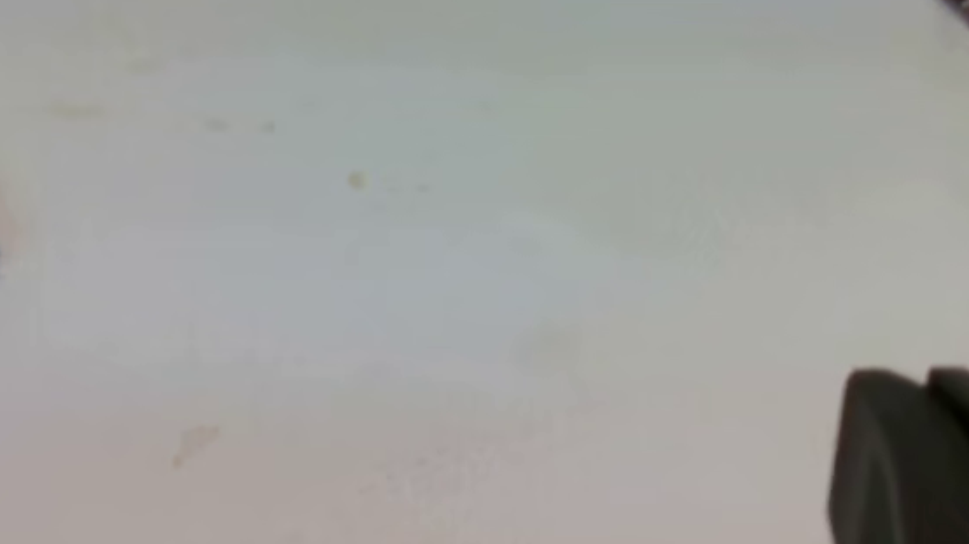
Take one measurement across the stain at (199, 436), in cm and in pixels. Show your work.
Real span ~ 1.3 cm
Endpoints: (175, 454), (216, 425)
Span in pixels = sqrt((216 - 175)**2 + (454 - 425)**2) = 50 px
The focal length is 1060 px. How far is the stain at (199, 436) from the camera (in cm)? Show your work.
Depth = focal length * real span / span in pixels = 1060 * 1.3 / 50 = 27.6 cm
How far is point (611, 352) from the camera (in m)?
0.324
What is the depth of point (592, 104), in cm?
43.0
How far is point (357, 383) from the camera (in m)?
0.311
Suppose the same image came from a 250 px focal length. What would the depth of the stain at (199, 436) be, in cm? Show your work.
Depth = focal length * real span / span in pixels = 250 * 1.3 / 50 = 6.5 cm
